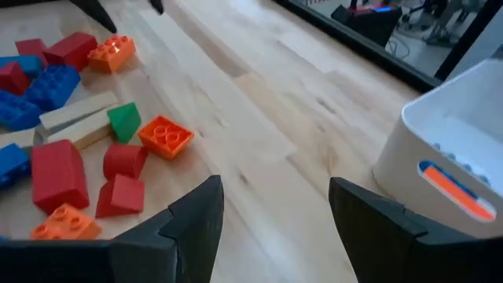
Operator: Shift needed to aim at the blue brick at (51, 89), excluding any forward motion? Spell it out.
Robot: twenty-five centimetres to the left, one centimetre up
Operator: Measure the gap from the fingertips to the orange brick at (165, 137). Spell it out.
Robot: eighteen centimetres
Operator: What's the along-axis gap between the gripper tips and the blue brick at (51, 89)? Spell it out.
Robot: twenty centimetres
